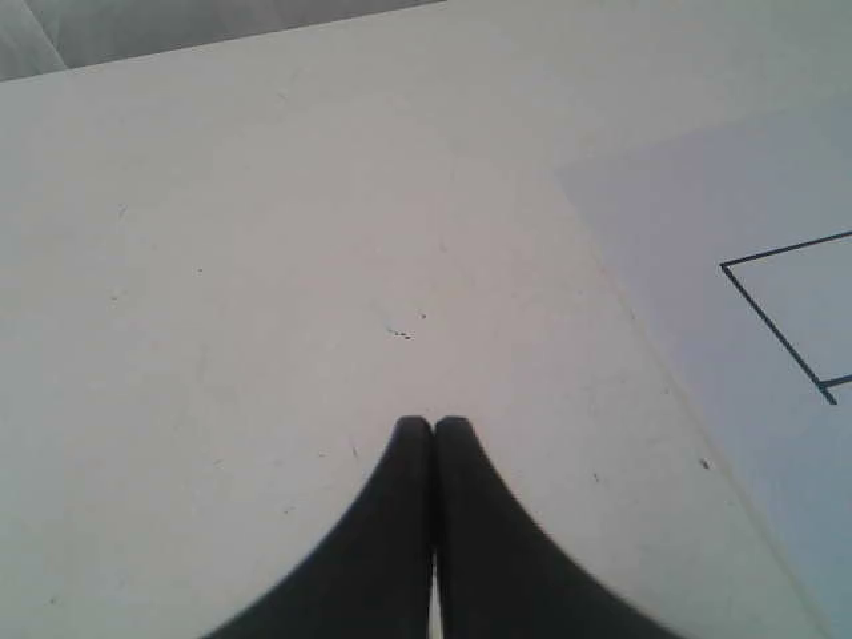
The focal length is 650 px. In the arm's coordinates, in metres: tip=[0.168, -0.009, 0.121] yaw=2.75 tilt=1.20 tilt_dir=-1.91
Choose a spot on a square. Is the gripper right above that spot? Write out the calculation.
Square: at (792, 313)
Spot straight below the gripper: below the picture
Error right in the picture ≈ 0.149 m
Error up in the picture ≈ 0.146 m
Picture right, in the arm's axes = (cos(yaw), sin(yaw)) = (cos(2.75), sin(2.75)) = (-0.924, 0.382)
Picture up, in the arm's axes = (-sin(yaw), cos(yaw)) = (-0.382, -0.924)
Move = error right × picture right + error up × picture up = 0.149 × (-0.924, 0.382) + 0.146 × (-0.382, -0.924) = (-0.193, -0.078) m
New position = tip + move = (0.168, -0.009) + (-0.193, -0.078) = (-0.025, -0.087) m
Distance to move = √((-0.193)² + (-0.078)²) = 0.208 m
Lined up (within 0.02 m)? 0.208 ≥ 0.02, so no
